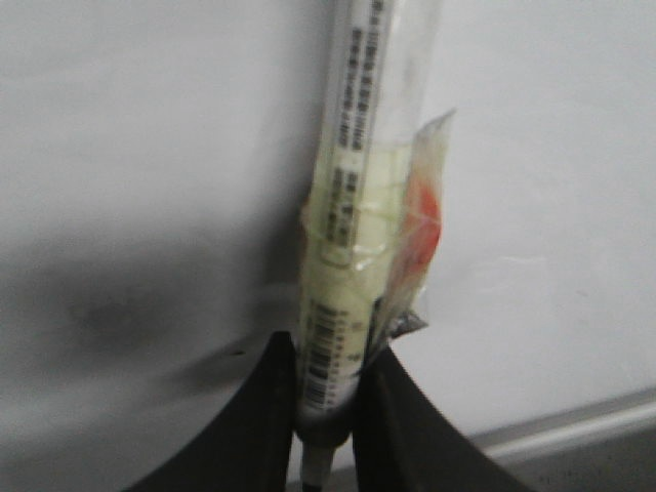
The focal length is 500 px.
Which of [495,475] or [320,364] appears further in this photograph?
[320,364]

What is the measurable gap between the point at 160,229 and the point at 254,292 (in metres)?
0.029

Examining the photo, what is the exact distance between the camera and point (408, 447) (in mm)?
72

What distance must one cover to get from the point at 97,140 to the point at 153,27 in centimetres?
2.5

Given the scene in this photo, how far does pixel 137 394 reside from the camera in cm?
14.0

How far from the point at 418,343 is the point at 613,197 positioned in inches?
2.58

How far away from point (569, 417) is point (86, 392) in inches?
6.21

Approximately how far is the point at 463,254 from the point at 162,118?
0.081m

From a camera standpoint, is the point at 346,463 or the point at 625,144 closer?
the point at 625,144

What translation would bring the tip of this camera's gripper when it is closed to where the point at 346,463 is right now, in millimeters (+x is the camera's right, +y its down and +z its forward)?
(7, 50, 62)

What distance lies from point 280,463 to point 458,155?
77mm

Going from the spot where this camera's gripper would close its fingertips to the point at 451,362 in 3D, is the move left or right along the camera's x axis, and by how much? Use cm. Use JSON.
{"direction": "right", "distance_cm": 3.8}

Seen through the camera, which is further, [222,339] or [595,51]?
[222,339]

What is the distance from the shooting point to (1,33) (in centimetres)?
8.6

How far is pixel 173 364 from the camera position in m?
0.136

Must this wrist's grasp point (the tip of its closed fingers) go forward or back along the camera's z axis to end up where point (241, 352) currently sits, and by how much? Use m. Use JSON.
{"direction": "forward", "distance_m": 0.022}

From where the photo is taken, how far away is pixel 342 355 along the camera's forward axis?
93 millimetres

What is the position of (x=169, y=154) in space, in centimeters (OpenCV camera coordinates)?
(-3.2, -1.5, 10.3)

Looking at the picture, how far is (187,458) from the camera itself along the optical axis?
0.067 metres

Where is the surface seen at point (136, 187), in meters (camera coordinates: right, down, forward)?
(-0.040, -0.008, 0.106)

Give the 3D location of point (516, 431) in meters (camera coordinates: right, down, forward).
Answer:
(0.066, 0.073, 0.180)

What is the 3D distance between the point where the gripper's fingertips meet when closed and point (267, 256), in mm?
30

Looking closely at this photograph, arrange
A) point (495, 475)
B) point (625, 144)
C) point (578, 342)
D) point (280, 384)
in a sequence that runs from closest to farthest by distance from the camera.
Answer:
point (495, 475) < point (280, 384) < point (625, 144) < point (578, 342)

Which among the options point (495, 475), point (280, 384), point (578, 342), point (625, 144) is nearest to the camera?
point (495, 475)

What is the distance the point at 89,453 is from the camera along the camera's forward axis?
149 millimetres

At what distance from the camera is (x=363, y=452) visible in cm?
9.7

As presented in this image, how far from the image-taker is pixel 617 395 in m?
0.180
